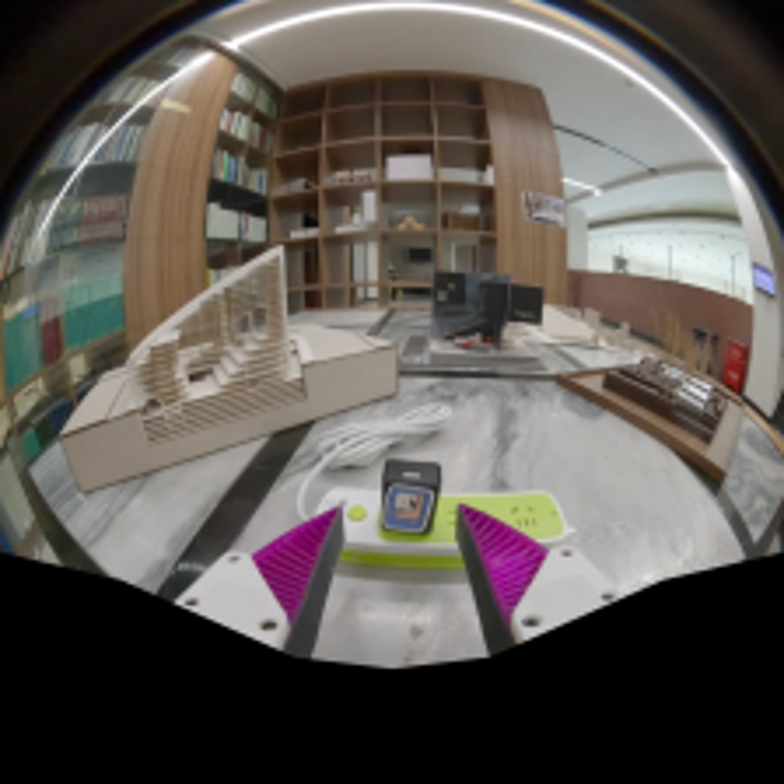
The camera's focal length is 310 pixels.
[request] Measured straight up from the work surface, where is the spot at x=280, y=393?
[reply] 0.055 m.
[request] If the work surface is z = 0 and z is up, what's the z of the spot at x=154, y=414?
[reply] 0.075 m.
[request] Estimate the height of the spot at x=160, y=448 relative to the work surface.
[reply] 0.031 m.
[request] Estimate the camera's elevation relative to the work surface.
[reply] 0.201 m.
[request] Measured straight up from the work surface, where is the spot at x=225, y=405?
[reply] 0.060 m.
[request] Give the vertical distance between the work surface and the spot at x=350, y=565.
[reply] 0.000 m.
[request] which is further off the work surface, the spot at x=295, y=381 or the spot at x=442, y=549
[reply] The spot at x=295, y=381.
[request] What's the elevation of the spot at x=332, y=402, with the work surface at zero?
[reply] 0.020 m.
